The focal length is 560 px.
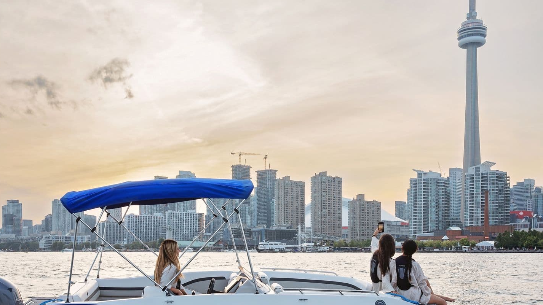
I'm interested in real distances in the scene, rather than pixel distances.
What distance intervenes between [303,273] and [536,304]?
35.7 feet

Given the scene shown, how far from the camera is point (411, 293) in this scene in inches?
275

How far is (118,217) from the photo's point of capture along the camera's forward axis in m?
9.87

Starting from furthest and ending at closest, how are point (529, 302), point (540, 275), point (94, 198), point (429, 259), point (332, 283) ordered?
point (429, 259) → point (540, 275) → point (529, 302) → point (332, 283) → point (94, 198)

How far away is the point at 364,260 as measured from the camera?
6590cm

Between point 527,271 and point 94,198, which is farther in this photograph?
point 527,271

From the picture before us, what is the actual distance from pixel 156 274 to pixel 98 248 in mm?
1680

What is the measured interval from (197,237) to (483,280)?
24206 millimetres

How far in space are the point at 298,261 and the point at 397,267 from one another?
207ft

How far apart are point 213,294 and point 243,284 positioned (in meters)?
0.45

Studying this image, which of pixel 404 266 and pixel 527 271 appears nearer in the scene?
pixel 404 266

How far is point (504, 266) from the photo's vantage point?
45.9 meters

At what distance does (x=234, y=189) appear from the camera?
6607mm

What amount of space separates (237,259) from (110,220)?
4.30 m

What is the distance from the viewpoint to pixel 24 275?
3341 cm

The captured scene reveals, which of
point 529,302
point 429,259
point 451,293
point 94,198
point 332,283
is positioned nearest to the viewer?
point 94,198

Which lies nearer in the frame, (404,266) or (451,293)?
(404,266)

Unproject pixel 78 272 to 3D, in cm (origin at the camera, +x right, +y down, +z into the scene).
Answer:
(-1229, 769, 3613)

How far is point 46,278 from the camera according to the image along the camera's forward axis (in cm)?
3011

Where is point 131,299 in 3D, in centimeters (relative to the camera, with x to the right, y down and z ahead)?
(-157, 165, 637)

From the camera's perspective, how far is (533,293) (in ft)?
65.9

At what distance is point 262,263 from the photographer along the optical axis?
6024cm

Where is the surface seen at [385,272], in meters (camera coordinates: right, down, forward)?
(1.51, 1.60, 7.43)
